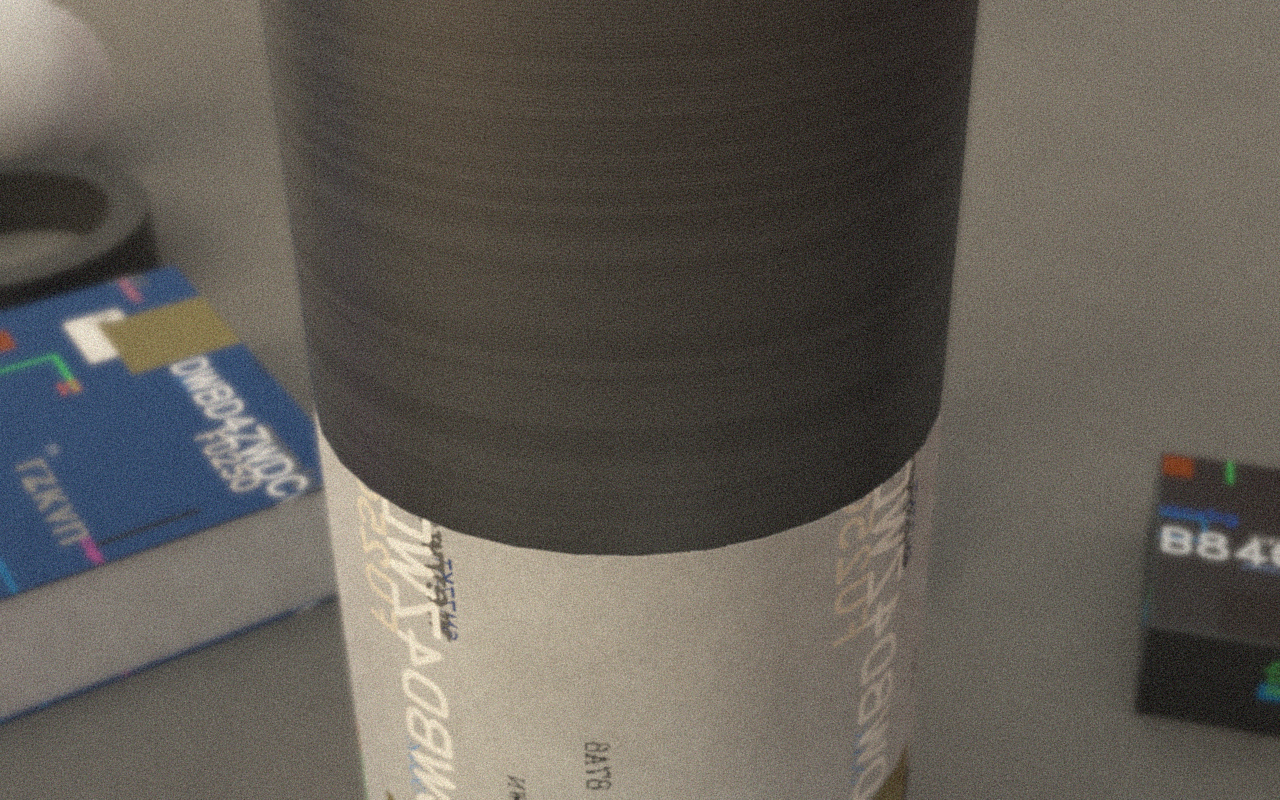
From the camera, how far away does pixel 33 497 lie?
16.81 inches

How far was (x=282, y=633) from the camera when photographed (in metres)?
0.436

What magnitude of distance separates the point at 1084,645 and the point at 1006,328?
157 millimetres

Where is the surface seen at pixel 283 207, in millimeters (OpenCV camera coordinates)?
(-133, -72, 645)

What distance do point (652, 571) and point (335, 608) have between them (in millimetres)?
251

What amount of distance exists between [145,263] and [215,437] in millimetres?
160

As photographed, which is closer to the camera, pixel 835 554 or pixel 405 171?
pixel 405 171

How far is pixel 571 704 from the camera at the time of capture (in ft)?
0.723

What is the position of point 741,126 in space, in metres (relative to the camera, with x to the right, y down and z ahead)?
(0.011, -0.028, 0.180)

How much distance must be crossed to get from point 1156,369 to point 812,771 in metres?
0.337

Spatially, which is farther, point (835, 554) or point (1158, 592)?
point (1158, 592)

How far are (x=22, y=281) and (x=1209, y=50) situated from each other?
0.512 m

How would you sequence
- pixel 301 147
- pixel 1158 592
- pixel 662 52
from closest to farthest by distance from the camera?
1. pixel 662 52
2. pixel 301 147
3. pixel 1158 592

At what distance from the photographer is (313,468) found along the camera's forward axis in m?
0.436

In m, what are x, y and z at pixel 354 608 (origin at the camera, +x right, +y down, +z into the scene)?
(-0.040, 0.029, 0.240)

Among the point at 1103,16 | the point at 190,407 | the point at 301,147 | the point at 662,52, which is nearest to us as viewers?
the point at 662,52

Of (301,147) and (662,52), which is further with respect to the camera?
(301,147)

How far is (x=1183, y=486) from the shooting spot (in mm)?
437

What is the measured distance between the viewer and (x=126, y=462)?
0.439 meters

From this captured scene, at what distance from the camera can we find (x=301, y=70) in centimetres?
19.3

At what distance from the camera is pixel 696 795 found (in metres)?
0.229

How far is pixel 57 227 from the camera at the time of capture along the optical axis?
62.9cm

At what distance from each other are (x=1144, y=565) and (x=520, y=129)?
0.316 meters
